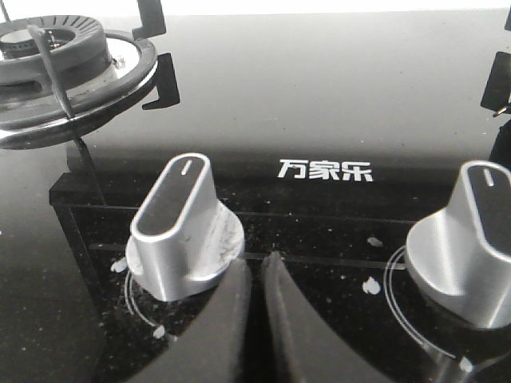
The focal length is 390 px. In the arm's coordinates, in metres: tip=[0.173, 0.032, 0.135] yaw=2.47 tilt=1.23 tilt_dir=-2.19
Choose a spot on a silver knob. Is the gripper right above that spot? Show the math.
Silver knob: pixel (180, 227)
Where the gripper would land: (263, 339)
Offset right in the image ≈ -0.023 m
Offset up in the image ≈ 0.014 m
Image right, in the arm's axes = (cos(yaw), sin(yaw)) = (cos(2.47), sin(2.47)) = (-0.783, 0.622)
Image up, in the arm's axes = (-sin(yaw), cos(yaw)) = (-0.622, -0.783)
Move = offset right × image right + offset up × image up = -0.023 × (-0.783, 0.622) + 0.014 × (-0.622, -0.783) = (0.009, -0.025) m
Goal = tip + move = (0.173, 0.032) + (0.009, -0.025) = (0.182, 0.007) m
Length of the move = √(0.009² + (-0.025)²) = 0.027 m
Lined up (within 0.02 m)? 0.027 ≥ 0.02, so no
